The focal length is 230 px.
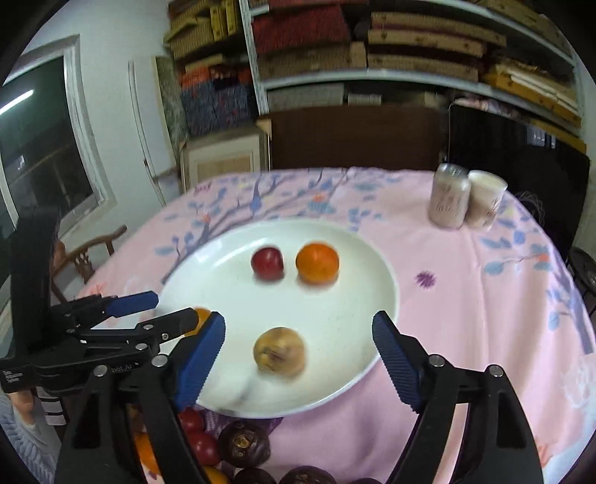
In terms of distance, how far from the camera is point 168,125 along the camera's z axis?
1133mm

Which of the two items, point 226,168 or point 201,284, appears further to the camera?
point 226,168

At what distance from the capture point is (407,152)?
896 mm

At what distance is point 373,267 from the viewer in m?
0.238

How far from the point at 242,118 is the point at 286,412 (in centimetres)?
139.0

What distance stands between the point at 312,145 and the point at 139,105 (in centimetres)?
107.3

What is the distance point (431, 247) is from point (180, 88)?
5.578 ft

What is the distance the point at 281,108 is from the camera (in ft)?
3.340

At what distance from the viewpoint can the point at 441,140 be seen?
2.628ft

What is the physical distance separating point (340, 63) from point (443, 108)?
518 mm

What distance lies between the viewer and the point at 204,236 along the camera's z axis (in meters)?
0.386

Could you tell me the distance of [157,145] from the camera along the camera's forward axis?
1111mm

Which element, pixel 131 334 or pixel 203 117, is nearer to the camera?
pixel 131 334

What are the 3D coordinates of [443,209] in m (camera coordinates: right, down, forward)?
(0.221, -0.070, 0.299)

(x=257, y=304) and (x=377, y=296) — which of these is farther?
(x=257, y=304)

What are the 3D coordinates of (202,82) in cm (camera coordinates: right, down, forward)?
(-61.0, -108.2, 104.4)

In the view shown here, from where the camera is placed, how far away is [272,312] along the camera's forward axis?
0.236 metres

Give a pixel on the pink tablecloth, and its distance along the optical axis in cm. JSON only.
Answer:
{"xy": [484, 298], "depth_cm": 20.0}
